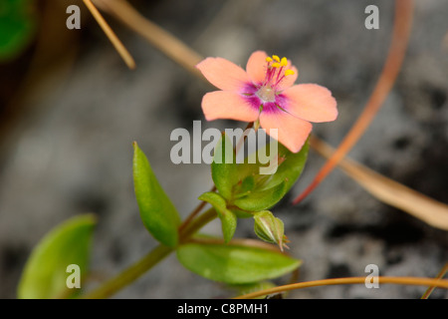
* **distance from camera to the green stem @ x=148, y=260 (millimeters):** 61
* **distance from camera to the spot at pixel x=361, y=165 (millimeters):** 69
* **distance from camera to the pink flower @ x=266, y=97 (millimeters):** 57
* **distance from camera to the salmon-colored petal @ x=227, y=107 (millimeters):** 52
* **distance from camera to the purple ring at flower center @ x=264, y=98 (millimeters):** 57
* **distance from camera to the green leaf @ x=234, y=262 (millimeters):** 61
